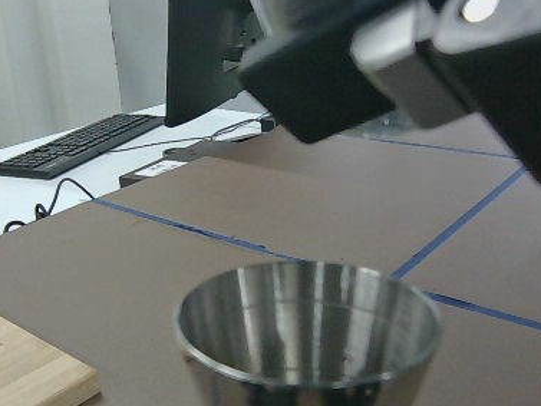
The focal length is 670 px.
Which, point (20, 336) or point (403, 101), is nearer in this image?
point (403, 101)

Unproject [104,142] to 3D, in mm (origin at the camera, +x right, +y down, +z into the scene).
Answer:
(-350, -127, 1393)

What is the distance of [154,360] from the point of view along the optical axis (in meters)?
0.48

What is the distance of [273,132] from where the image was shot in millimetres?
1073

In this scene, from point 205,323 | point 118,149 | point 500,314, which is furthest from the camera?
point 118,149

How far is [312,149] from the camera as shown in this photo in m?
0.97

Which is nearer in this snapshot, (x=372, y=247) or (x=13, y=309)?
(x=13, y=309)

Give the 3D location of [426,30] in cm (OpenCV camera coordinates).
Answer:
(2.1, -2.4, 9.2)

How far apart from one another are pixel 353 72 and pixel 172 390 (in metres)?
0.37

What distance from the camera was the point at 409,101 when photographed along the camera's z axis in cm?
10.2

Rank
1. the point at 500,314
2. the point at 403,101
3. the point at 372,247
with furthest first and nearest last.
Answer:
1. the point at 372,247
2. the point at 500,314
3. the point at 403,101

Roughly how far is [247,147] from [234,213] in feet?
0.90

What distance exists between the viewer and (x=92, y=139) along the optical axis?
1.41 m

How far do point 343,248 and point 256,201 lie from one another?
0.16m

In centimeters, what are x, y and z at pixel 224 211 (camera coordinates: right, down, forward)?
(-5.2, 1.0, 75.1)

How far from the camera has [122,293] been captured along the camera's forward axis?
1.901 feet

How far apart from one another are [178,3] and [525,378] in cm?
69.3

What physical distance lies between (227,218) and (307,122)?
60.8 cm

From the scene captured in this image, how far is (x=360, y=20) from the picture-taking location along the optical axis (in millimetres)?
106

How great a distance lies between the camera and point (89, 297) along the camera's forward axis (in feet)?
1.88

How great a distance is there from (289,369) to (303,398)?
0.05m

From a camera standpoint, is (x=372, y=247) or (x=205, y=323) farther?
(x=372, y=247)

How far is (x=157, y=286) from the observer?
58.9cm
